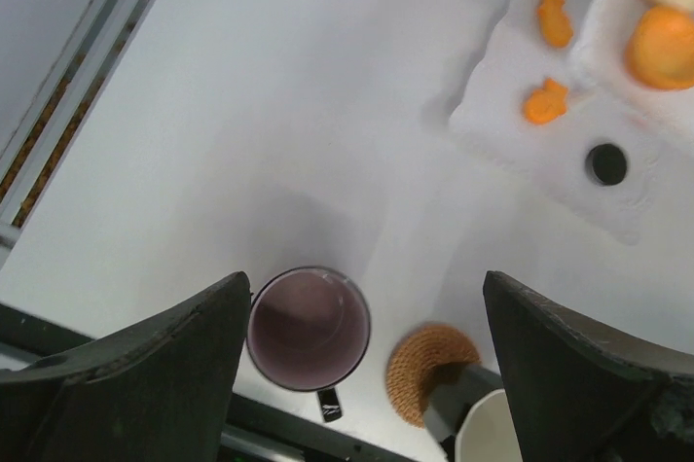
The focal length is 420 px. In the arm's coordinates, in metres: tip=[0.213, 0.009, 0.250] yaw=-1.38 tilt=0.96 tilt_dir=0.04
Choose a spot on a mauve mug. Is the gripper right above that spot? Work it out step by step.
Mauve mug: at (308, 333)
Going straight down, the gripper lands at: (316, 265)
Error right in the picture ≈ -0.009 m
Error up in the picture ≈ -0.060 m
Picture right, in the arm's axes = (cos(yaw), sin(yaw)) = (cos(-1.38), sin(-1.38)) = (0.190, -0.982)
Picture up, in the arm's axes = (-sin(yaw), cos(yaw)) = (0.982, 0.190)
Move = error right * picture right + error up * picture up = -0.009 * (0.190, -0.982) + (-0.060) * (0.982, 0.190) = (-0.061, -0.003) m
New position = tip + move = (0.213, 0.009) + (-0.061, -0.003) = (0.152, 0.006) m
Length of the move = sqrt((-0.061)^2 + (-0.003)^2) = 0.061 m
Lined up (within 0.02 m)? 0.061 >= 0.02, so no
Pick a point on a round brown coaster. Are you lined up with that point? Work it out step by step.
Round brown coaster: at (437, 345)
Going straight down, the gripper lands at: (316, 265)
Error right in the picture ≈ 0.116 m
Error up in the picture ≈ -0.079 m
Picture right, in the arm's axes = (cos(yaw), sin(yaw)) = (cos(-1.38), sin(-1.38)) = (0.190, -0.982)
Picture up, in the arm's axes = (-sin(yaw), cos(yaw)) = (0.982, 0.190)
Move = error right * picture right + error up * picture up = 0.116 * (0.190, -0.982) + (-0.079) * (0.982, 0.190) = (-0.056, -0.129) m
New position = tip + move = (0.213, 0.009) + (-0.056, -0.129) = (0.157, -0.120) m
Length of the move = sqrt((-0.056)^2 + (-0.129)^2) = 0.141 m
Lined up (within 0.02 m)? 0.141 >= 0.02, so no
